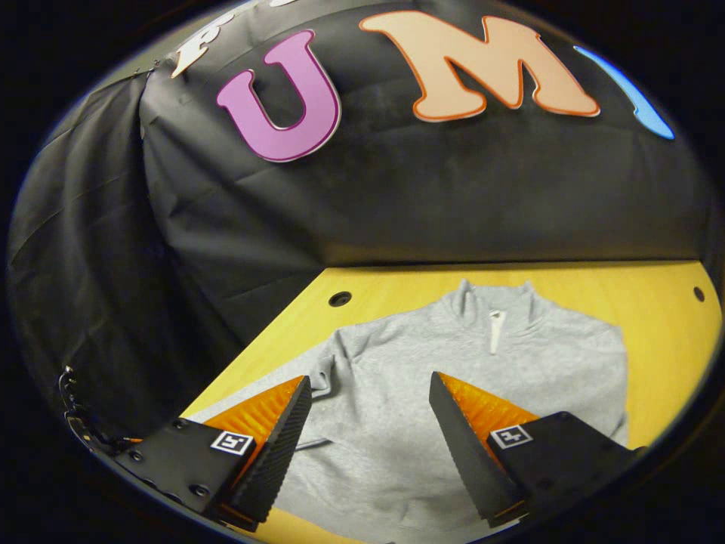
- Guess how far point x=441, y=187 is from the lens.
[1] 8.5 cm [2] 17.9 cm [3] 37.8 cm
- [3] 37.8 cm
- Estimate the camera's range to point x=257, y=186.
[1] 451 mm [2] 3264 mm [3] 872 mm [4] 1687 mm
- [1] 451 mm
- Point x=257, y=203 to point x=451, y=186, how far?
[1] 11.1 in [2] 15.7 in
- [2] 15.7 in
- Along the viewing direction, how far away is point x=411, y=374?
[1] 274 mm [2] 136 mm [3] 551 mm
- [1] 274 mm
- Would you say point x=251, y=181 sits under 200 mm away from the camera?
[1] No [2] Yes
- [1] No
